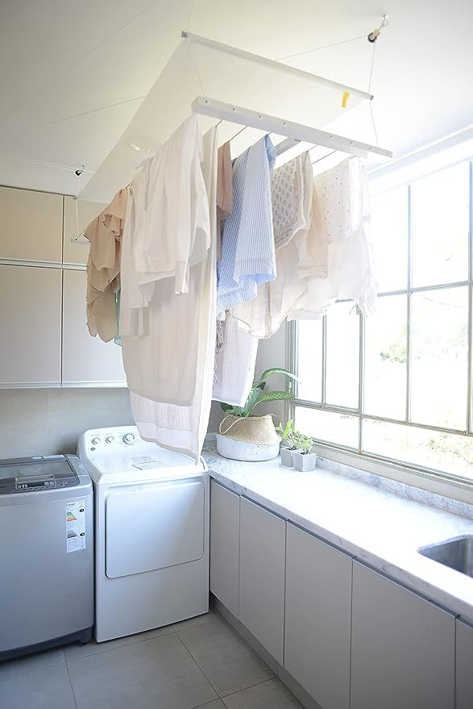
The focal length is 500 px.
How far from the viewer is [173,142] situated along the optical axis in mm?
1297

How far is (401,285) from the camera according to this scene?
260cm

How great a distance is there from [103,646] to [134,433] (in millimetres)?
1187

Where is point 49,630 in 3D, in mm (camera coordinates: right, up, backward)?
(-942, -1388, -2539)

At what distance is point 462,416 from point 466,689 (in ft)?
4.14

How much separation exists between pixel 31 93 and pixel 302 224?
4.28ft

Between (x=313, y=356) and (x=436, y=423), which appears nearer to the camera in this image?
(x=436, y=423)

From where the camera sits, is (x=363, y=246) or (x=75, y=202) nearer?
(x=363, y=246)

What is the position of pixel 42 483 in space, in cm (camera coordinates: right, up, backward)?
(-101, -67, -261)

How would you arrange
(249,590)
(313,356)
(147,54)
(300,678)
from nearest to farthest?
1. (147,54)
2. (300,678)
3. (249,590)
4. (313,356)

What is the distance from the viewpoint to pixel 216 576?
2.91 m

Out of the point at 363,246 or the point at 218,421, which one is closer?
the point at 363,246

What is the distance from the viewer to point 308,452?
292 cm

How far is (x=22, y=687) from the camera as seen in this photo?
2.32m

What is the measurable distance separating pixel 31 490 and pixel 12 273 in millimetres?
1188

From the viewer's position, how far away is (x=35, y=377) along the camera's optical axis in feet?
9.34

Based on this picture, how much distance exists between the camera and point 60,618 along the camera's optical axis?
101 inches

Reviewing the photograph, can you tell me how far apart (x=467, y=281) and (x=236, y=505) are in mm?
1575

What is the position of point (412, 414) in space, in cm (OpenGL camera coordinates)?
(86, -30, -246)

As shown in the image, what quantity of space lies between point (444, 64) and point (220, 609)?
114 inches

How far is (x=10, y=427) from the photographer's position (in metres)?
3.08

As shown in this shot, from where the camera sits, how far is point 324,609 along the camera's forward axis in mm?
1965

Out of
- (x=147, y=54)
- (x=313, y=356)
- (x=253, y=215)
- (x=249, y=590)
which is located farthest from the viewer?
(x=313, y=356)
